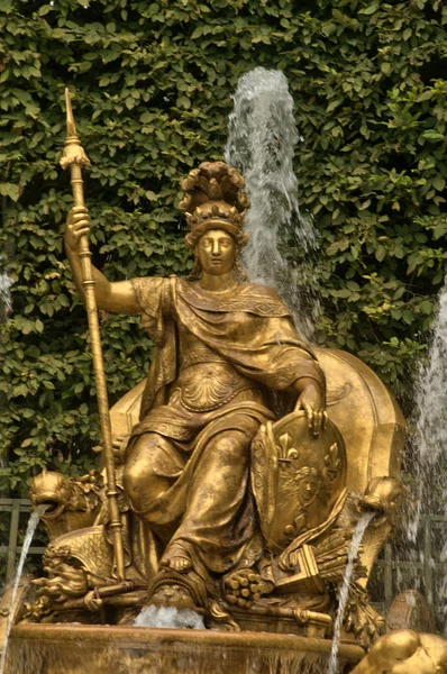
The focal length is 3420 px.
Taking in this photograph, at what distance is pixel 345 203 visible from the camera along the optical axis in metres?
21.8

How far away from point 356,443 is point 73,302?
4126 mm

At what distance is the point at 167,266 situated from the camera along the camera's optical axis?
21.9 metres

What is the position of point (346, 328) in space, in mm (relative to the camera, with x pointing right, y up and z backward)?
(765, 52, -21297)

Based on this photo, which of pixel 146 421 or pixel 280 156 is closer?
pixel 146 421

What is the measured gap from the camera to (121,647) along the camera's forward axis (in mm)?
14789

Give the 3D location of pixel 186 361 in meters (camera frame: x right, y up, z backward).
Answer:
(-0.19, -0.12, -17.36)

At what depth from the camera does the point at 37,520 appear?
17781 millimetres

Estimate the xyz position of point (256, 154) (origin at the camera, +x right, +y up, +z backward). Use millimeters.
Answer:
(215, 1185, -22234)

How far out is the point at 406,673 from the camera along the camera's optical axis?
47.8ft

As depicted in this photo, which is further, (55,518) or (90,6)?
(90,6)

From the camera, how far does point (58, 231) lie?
2223 centimetres

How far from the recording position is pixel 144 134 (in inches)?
870

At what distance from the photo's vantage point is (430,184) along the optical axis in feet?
70.3

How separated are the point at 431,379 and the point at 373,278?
30.7 inches

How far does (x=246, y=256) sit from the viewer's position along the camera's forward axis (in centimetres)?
2159

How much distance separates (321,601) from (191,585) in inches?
31.2

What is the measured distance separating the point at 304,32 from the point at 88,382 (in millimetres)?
2654

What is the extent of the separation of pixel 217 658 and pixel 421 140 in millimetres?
7315

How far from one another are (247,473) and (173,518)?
0.43m

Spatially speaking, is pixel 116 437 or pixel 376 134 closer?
pixel 116 437
